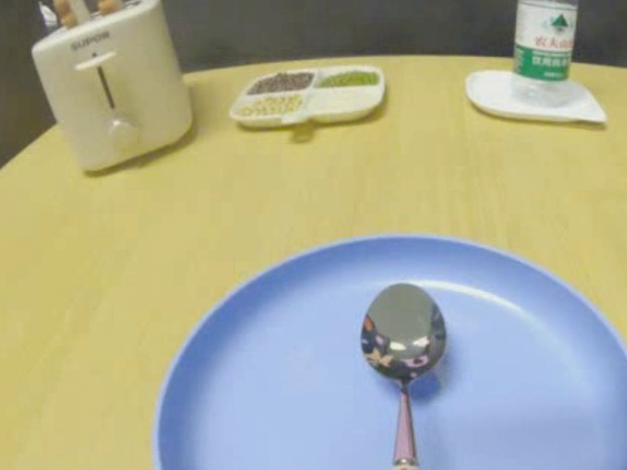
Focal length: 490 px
Q1. Do you see a spoon anywhere?
A1. Yes.

Q2. How far does point (536, 353) lie from the point of view of this shot?
A2. 20.9 centimetres.

Q3. Give a pixel on a blue plate, and its distance along the optical axis in centimetres. Not visible? Then just say 'None'.
A3. (551, 424), 17.6 centimetres

